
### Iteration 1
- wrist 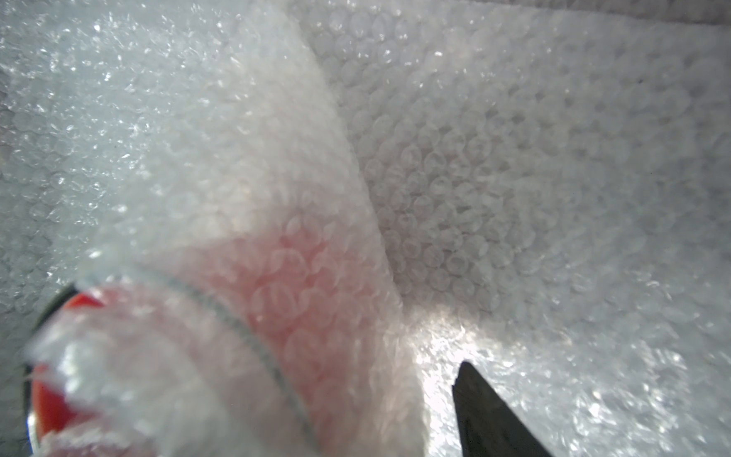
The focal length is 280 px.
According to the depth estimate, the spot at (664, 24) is 100 mm from the camera.

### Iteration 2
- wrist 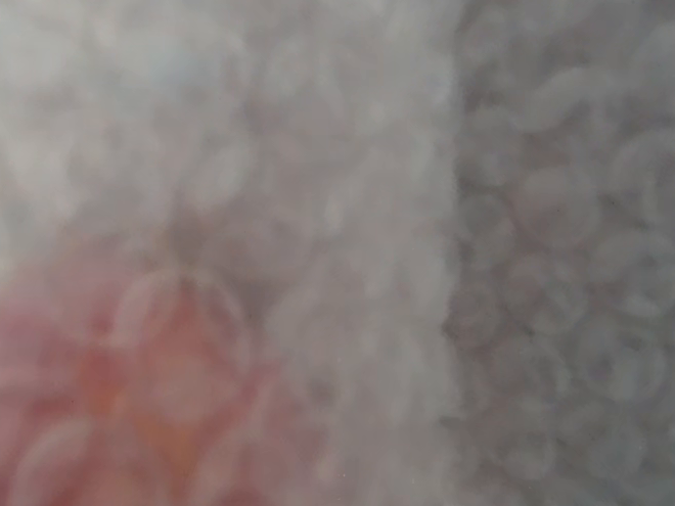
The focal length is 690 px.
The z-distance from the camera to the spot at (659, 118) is 87 mm.
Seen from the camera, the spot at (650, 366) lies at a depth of 97 mm.
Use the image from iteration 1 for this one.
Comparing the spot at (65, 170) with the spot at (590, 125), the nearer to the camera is the spot at (590, 125).

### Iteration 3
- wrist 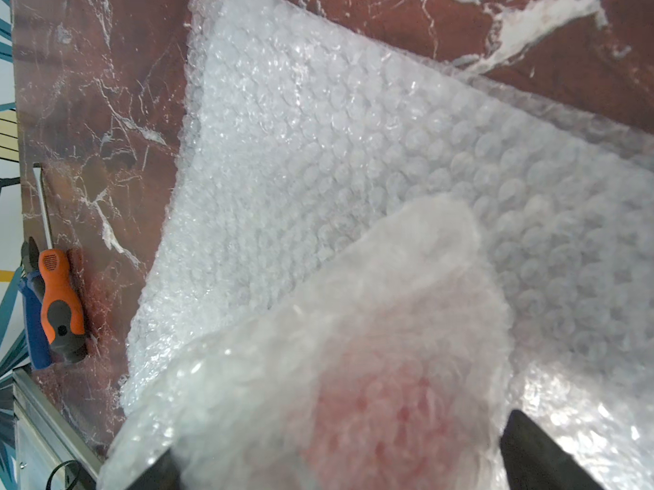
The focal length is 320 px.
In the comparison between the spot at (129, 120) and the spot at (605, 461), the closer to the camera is the spot at (605, 461).
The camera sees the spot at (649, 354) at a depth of 94 mm.
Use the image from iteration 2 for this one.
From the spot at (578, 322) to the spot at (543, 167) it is 19 mm.

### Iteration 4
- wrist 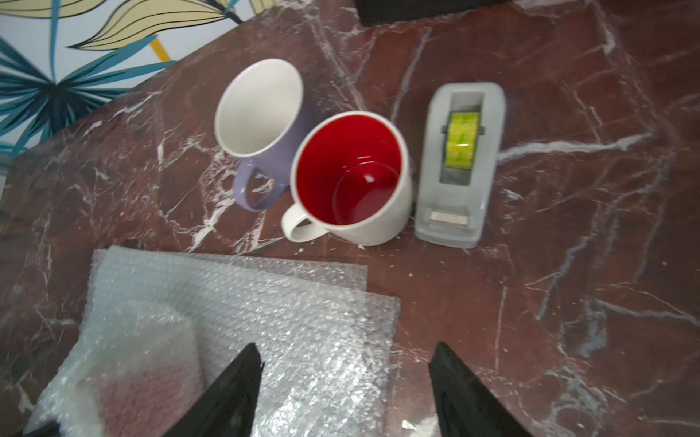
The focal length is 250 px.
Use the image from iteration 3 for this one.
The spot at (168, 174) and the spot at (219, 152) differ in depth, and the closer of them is the spot at (219, 152).
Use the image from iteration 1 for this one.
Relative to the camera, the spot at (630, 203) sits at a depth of 107 mm.

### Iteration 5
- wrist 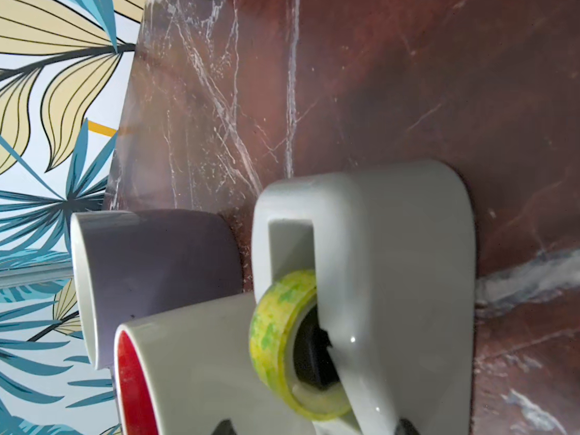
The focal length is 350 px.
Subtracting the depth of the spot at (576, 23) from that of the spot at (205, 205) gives 192 mm.
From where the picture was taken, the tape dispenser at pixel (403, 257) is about 88 mm away.
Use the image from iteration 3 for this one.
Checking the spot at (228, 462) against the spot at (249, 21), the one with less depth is the spot at (228, 462).
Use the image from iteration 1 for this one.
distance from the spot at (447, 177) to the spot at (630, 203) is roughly 68 mm
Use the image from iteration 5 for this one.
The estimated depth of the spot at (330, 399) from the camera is 97 mm.
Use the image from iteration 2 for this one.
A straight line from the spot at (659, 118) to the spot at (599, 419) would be 37 mm long.
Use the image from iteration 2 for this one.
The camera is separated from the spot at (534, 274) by 97 mm.
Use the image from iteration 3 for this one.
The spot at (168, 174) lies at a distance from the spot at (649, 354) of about 286 mm.
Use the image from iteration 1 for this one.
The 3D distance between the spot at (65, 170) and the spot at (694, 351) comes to 321 mm.
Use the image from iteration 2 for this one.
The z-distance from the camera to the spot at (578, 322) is 97 mm.
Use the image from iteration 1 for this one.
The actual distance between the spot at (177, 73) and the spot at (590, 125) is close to 191 mm.
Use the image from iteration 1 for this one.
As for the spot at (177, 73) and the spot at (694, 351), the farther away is the spot at (177, 73).
